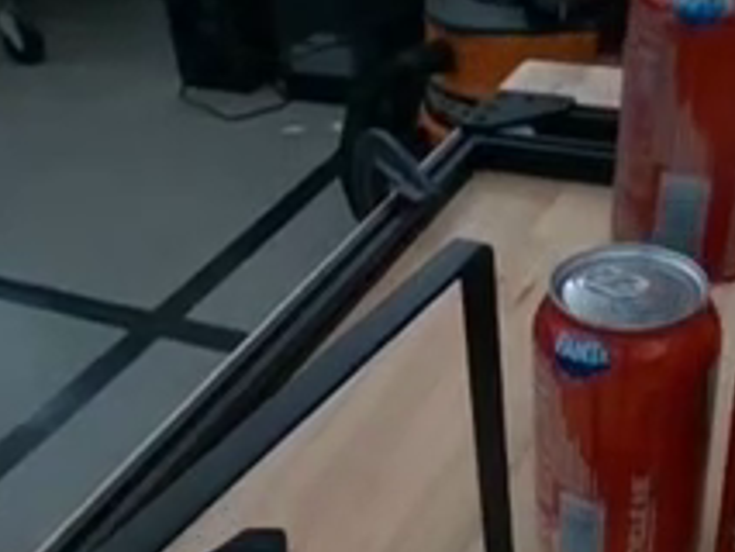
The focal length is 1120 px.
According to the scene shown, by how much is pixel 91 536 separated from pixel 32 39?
325.7 cm

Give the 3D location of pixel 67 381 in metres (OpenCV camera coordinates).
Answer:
(-0.542, 0.194, 2.047)

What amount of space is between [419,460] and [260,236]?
1.96 metres

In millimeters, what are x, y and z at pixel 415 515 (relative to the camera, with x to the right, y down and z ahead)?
(21, 102, 469)

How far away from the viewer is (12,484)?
5.939ft

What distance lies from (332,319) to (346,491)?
5.17 inches

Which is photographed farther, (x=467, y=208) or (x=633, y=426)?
(x=467, y=208)

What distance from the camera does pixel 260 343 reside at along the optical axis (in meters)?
0.56

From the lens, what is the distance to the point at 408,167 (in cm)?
68.4

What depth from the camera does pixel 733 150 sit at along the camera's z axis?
15.45 inches

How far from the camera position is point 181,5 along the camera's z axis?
121.48 inches

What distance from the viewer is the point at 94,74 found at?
3.31 m

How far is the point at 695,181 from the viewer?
40.0cm

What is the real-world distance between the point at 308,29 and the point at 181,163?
1.641 feet

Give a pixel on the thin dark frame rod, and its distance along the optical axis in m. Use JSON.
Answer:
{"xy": [488, 419], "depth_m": 0.334}

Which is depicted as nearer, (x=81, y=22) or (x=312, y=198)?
(x=312, y=198)

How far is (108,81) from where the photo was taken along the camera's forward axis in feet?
10.76

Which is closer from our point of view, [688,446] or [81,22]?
[688,446]
